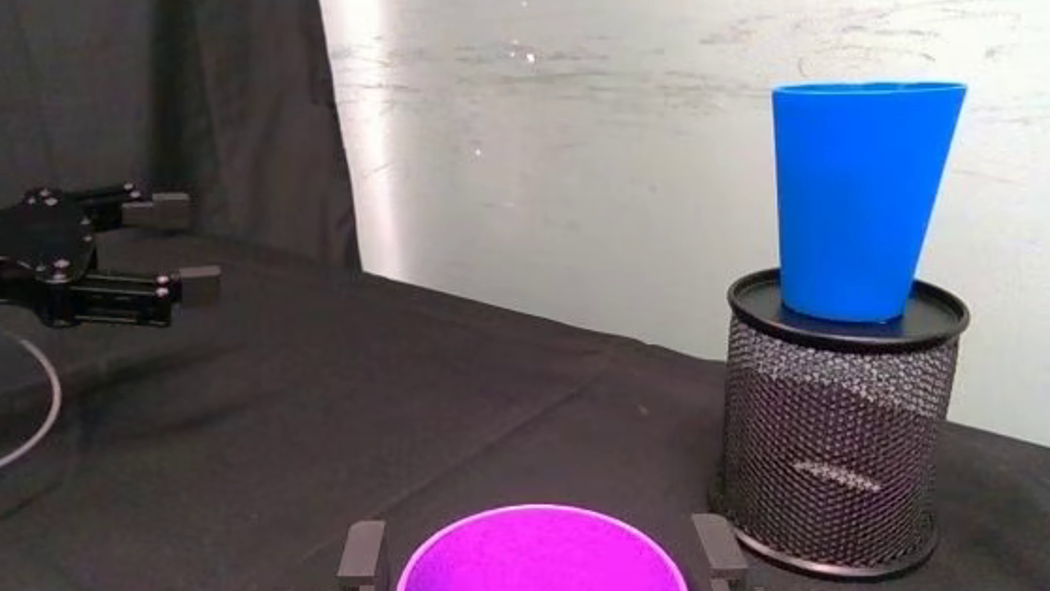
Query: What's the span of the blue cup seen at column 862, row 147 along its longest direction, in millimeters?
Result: 84
